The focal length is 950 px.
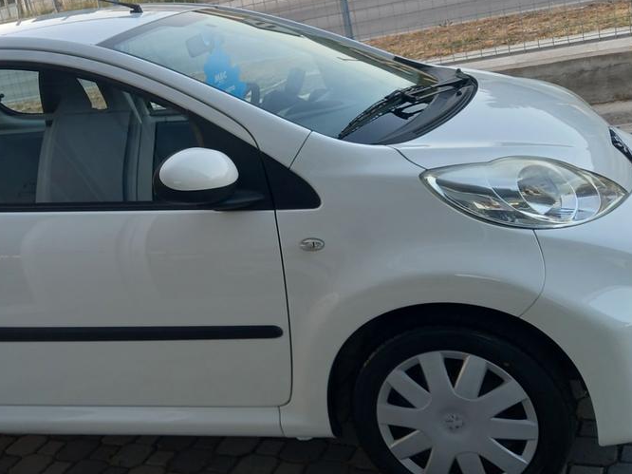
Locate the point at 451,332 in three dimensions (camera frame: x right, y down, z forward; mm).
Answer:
(394, 281, 2879)

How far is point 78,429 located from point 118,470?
1.47 feet

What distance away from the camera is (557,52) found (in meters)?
7.87

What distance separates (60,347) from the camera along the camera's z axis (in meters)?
3.25

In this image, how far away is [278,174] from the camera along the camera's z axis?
9.64 feet

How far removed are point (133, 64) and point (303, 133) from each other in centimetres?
65

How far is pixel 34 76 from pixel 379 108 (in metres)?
1.22

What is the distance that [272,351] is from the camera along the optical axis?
306cm

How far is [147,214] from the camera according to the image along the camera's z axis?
3.04 m

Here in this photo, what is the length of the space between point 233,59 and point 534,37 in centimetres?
520

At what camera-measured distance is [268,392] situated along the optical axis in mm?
3131

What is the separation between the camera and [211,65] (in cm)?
333

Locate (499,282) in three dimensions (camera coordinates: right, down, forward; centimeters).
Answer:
(51, 13, 278)

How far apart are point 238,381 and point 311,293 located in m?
0.43

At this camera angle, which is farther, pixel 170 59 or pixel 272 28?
pixel 272 28

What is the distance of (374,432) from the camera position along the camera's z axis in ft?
10.1

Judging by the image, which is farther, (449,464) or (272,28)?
(272,28)

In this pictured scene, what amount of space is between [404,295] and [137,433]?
1.11 meters

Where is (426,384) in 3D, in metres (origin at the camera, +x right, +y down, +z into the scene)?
(0.33, 0.45, 2.97)

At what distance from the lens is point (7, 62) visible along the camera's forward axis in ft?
10.7
